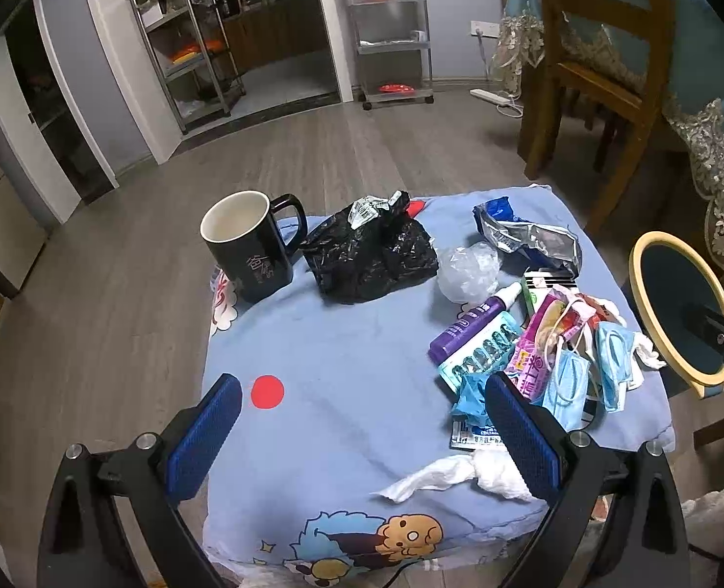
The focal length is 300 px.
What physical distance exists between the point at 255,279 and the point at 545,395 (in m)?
0.311

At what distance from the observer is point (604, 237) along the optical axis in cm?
63.3

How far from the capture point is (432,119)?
109.6 centimetres

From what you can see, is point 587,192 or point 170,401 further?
point 587,192

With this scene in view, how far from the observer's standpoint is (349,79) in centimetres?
124.3

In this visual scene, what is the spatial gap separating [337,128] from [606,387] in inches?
50.19

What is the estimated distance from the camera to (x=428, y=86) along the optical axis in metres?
1.207

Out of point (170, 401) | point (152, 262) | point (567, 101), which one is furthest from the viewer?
point (567, 101)

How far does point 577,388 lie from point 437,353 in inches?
5.53

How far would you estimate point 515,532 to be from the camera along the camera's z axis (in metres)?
0.170

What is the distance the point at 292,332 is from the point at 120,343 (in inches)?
28.67

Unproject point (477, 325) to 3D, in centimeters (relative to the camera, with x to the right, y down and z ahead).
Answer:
(11.2, 3.0, 27.7)

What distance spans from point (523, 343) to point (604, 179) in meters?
1.018

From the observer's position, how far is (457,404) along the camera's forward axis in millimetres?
218

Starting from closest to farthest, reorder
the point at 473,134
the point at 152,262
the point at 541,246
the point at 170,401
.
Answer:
the point at 541,246, the point at 170,401, the point at 152,262, the point at 473,134

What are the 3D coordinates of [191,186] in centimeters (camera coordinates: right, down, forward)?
(-72.6, -45.9, 108.4)

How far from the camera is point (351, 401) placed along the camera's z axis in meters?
0.277

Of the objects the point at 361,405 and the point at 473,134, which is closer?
the point at 361,405

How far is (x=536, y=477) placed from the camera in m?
0.062

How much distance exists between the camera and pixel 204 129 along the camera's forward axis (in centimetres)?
154.7

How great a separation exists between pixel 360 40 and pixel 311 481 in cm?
145.9

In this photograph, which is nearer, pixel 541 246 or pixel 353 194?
pixel 541 246

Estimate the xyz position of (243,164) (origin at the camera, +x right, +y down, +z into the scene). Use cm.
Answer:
(-48.5, -53.2, 109.2)
